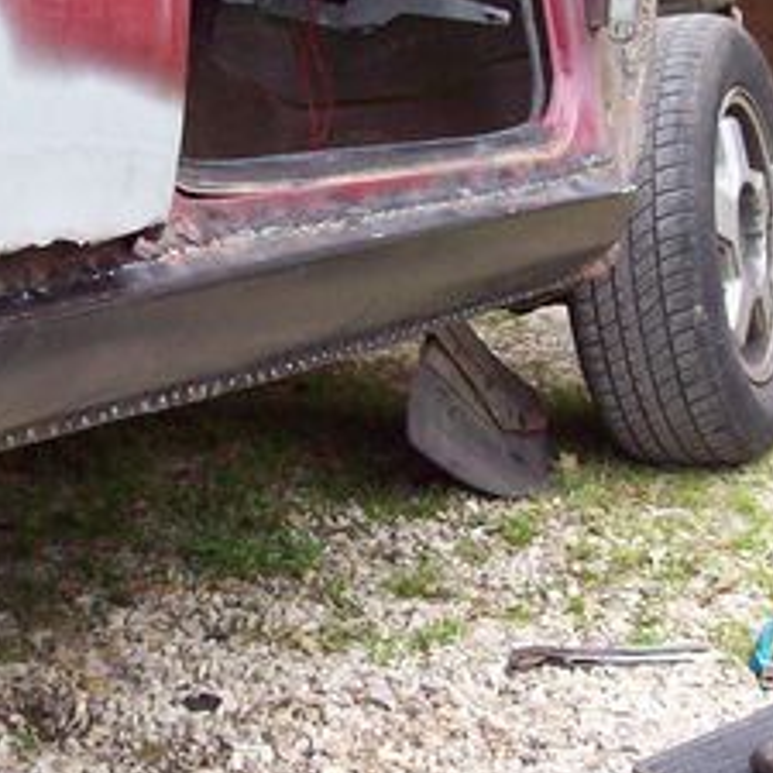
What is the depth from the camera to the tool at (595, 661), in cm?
209.7
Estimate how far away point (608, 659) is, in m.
2.09
